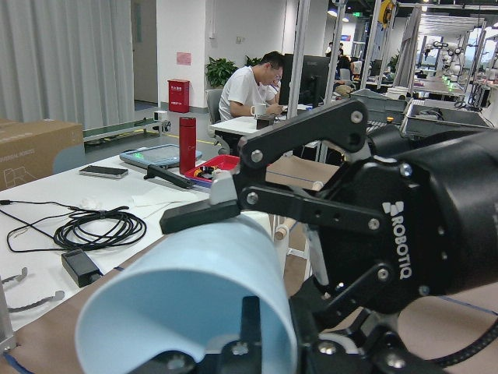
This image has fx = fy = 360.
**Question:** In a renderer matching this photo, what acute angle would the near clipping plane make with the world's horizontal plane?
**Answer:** 68 degrees

